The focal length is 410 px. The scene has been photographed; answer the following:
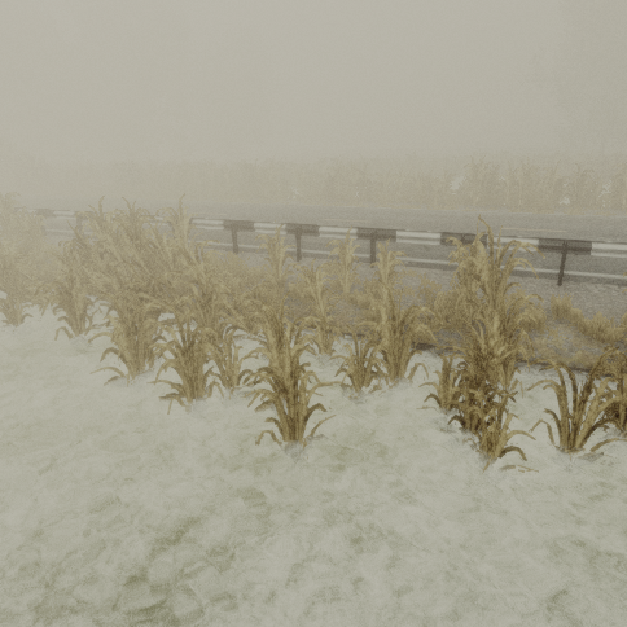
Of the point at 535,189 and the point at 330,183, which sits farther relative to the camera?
the point at 330,183

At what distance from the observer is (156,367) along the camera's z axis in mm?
7100

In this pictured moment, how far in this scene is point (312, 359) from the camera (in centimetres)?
740

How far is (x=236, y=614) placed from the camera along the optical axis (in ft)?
12.7

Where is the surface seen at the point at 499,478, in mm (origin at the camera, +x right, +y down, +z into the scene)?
(2045, 1782, 4664)

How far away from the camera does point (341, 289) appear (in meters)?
8.82

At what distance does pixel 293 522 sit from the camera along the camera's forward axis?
4672mm

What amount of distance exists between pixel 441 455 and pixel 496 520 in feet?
3.32

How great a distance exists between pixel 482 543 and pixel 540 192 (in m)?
17.7

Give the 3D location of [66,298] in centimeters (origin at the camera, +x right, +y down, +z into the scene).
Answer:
(-451, -31, 775)

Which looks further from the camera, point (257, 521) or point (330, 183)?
point (330, 183)

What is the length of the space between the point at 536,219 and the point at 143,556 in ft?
46.0

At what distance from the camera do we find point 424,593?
394 cm

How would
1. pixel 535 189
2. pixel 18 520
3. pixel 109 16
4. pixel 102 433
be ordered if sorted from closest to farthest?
1. pixel 18 520
2. pixel 102 433
3. pixel 535 189
4. pixel 109 16

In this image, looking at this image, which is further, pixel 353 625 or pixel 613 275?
pixel 613 275

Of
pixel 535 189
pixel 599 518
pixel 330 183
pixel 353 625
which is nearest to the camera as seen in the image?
pixel 353 625

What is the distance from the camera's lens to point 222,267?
9.13m

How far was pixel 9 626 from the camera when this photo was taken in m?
3.91

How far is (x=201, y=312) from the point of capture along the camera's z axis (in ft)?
22.8
